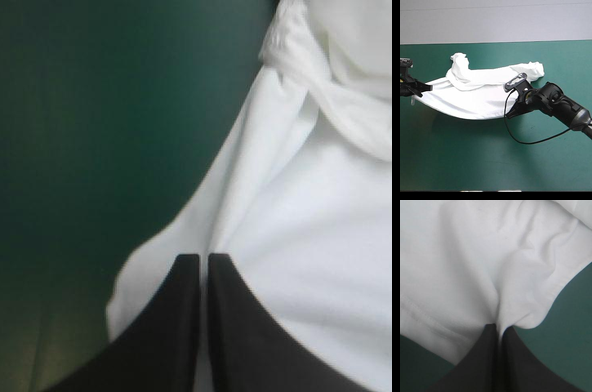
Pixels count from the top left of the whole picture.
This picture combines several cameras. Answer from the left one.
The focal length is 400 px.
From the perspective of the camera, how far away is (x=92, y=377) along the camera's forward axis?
64mm

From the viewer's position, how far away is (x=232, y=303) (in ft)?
0.291

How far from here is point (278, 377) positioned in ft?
0.207

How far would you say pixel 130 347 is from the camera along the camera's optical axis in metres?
0.074

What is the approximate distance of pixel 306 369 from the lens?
0.066 metres

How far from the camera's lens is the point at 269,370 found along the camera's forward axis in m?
0.065

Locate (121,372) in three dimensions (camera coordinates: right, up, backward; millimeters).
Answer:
(-12, -27, -65)

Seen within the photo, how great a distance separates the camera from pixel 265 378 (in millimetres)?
62

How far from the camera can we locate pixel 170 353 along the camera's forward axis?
71 millimetres

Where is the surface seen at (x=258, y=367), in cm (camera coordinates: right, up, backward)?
(1.0, -2.7, -6.6)
